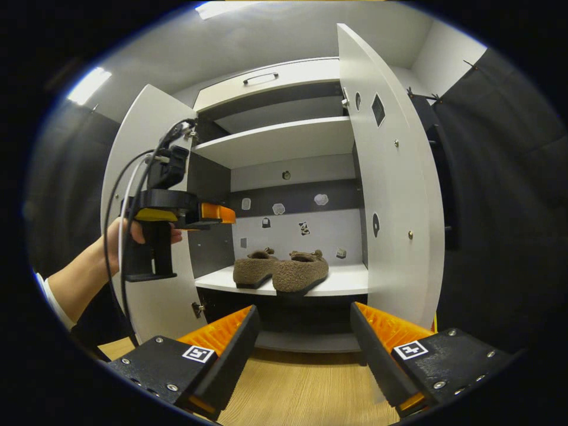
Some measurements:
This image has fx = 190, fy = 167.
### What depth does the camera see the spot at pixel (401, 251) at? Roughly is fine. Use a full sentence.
The distance between the lens and the spot at pixel (401, 251) is 161 mm.

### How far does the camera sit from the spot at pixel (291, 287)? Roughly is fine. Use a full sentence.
Relative to the camera, the spot at pixel (291, 287) sits at a depth of 332 mm.

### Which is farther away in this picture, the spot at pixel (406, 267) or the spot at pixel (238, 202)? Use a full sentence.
Of the spot at pixel (406, 267) and the spot at pixel (238, 202), the camera is farther from the spot at pixel (238, 202).

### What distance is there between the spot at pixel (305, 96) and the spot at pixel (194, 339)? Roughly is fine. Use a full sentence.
A string stretched from the spot at pixel (305, 96) to the spot at pixel (194, 339) would measure 656 mm.

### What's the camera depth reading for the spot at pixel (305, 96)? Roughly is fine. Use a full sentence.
The range from the camera to the spot at pixel (305, 96) is 484 mm.

